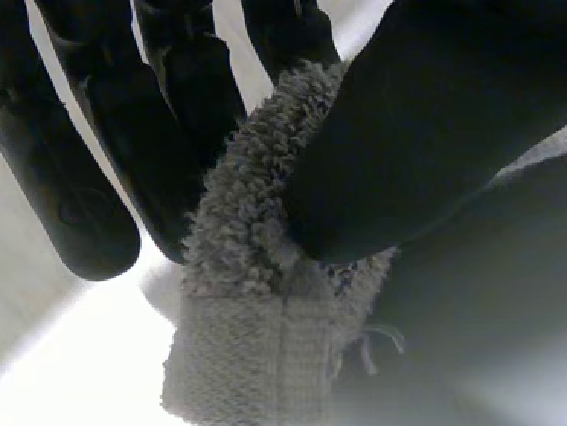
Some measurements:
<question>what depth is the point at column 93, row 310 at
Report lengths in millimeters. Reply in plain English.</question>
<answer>The point at column 93, row 310 appears at a camera distance of 528 mm.</answer>
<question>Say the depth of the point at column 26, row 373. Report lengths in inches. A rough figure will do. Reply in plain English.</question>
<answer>The point at column 26, row 373 is at a depth of 20 in.</answer>
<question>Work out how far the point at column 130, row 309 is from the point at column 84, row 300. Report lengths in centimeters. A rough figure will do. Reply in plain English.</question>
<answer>The point at column 130, row 309 and the point at column 84, row 300 are 13 cm apart.</answer>
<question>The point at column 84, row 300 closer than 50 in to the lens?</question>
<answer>Yep</answer>
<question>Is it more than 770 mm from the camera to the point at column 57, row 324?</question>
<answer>Nope</answer>
